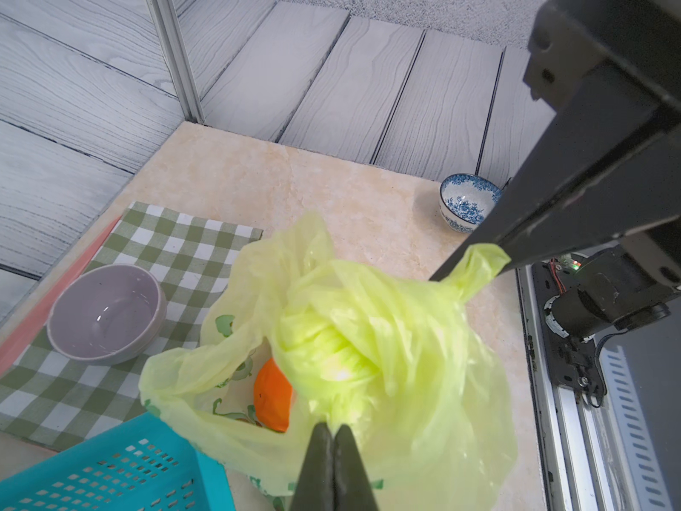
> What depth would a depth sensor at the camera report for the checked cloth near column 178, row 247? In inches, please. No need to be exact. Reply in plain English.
Measured from the camera, the checked cloth near column 178, row 247 is 16 inches away.
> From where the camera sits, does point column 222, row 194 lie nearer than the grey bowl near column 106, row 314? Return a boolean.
False
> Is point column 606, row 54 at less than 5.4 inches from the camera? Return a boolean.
True
